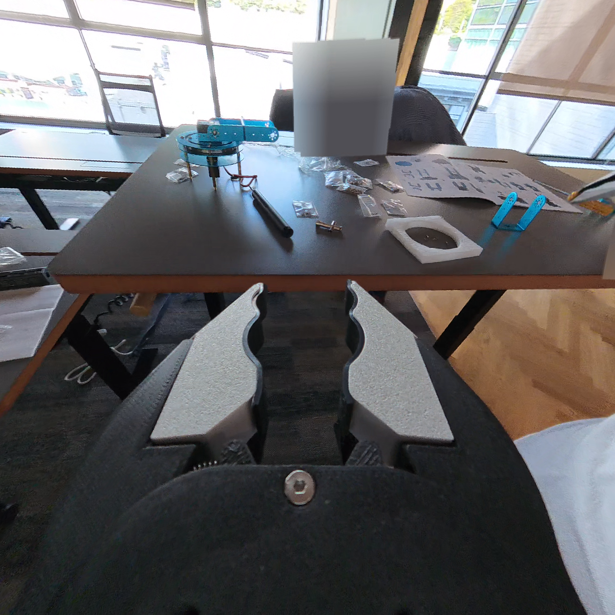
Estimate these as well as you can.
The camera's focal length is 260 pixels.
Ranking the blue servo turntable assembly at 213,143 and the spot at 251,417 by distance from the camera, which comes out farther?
The blue servo turntable assembly at 213,143
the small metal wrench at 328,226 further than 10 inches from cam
Yep
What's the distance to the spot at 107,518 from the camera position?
1.9 inches
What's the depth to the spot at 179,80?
116.0 inches
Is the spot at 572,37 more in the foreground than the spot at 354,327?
Nope
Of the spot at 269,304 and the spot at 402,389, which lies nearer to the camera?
The spot at 402,389
